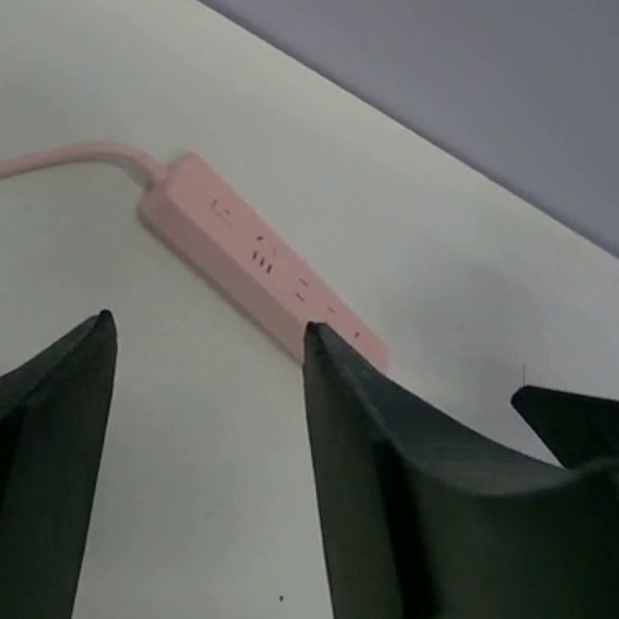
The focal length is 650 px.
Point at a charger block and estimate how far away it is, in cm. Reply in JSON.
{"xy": [191, 211], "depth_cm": 36.6}
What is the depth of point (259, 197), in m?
0.433
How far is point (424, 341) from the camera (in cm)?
51.4
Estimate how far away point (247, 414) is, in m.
0.405
